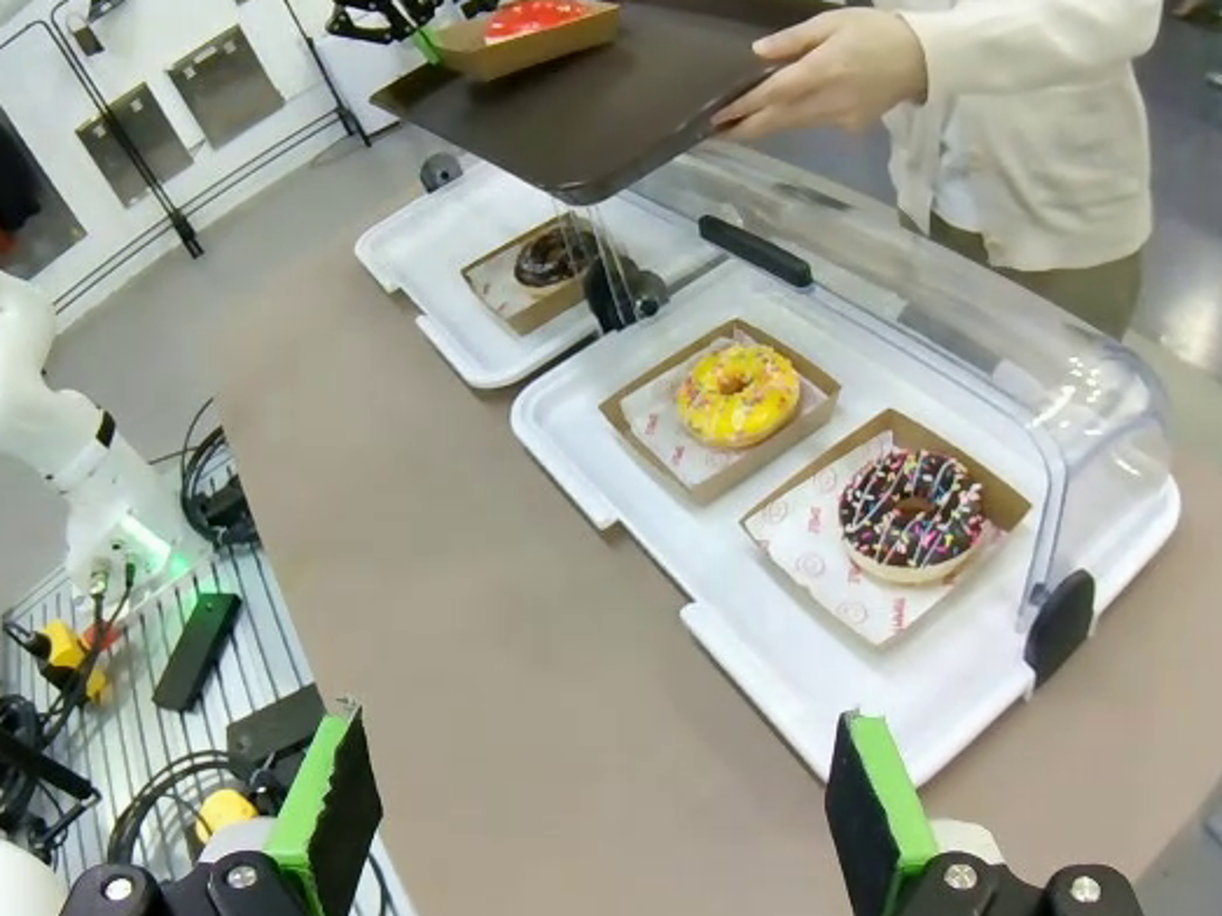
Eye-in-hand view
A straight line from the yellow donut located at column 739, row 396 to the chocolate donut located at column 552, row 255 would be 32 centimetres long.
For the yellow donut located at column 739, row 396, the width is 9 centimetres.
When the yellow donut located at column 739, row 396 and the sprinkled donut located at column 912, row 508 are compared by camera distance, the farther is the yellow donut.
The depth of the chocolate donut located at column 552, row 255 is 84 centimetres.
